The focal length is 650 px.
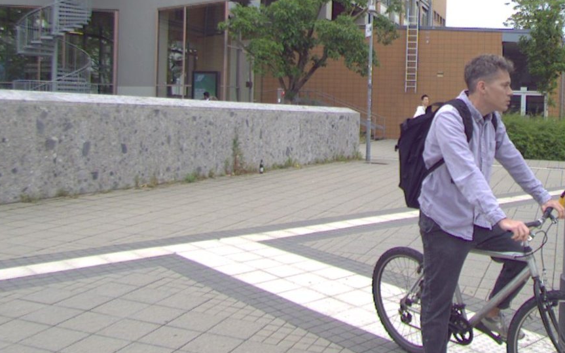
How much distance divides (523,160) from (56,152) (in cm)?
731

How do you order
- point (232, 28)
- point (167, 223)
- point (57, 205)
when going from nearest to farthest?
point (167, 223) < point (57, 205) < point (232, 28)

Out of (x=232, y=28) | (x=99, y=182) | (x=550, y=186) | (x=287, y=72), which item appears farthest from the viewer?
(x=287, y=72)

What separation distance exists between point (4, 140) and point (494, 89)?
710cm

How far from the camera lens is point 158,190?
10062 millimetres

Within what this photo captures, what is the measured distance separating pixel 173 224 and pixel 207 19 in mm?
29796

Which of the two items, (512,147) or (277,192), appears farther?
(277,192)

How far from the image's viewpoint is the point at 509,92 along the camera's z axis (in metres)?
3.15

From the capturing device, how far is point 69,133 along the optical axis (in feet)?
30.9

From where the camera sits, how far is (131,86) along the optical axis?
98.9 feet

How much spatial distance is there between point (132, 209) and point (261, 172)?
474 centimetres

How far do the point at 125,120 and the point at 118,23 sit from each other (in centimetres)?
2140

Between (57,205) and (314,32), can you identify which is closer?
(57,205)

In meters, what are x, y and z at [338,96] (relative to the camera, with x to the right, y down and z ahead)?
(2.66, -3.59, 30.12)

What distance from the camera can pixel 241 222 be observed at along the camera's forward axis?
770 centimetres

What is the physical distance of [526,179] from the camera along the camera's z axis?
3.34 metres

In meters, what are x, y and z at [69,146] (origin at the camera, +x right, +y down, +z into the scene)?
(-2.90, -0.42, 9.46)

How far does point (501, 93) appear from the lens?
311cm

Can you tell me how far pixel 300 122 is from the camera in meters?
14.6

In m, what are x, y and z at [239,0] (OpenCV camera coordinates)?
(-1.83, -7.48, 28.76)

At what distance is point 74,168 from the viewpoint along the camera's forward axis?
31.3 ft

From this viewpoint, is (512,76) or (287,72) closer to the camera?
(512,76)

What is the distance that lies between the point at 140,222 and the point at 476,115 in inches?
203
